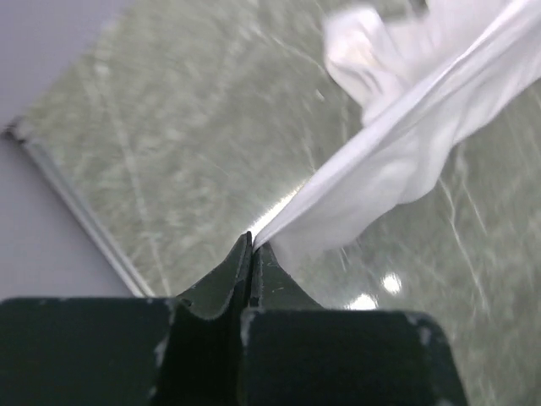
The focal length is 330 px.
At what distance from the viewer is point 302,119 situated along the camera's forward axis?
402mm

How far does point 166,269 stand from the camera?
0.431 metres

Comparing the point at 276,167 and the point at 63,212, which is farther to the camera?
the point at 63,212

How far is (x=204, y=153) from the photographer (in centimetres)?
42.3

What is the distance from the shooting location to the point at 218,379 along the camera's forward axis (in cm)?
6.1

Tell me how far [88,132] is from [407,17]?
1.421ft

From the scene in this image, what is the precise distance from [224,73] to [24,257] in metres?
0.325

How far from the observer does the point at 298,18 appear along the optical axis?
404mm

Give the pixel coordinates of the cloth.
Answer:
(396,144)

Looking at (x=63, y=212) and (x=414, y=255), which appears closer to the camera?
(x=414, y=255)

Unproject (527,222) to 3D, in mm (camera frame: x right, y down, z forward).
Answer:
(283, 19, 359)

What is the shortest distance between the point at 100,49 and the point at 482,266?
55.6 cm

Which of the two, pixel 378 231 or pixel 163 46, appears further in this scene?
pixel 163 46

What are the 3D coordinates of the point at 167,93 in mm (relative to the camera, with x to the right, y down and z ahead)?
(-133, -147, 433)

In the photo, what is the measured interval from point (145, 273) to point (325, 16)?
39.6 cm

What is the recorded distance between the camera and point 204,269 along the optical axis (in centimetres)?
42.2

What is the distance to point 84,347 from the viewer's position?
0.031 m

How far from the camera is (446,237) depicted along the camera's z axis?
1.224ft
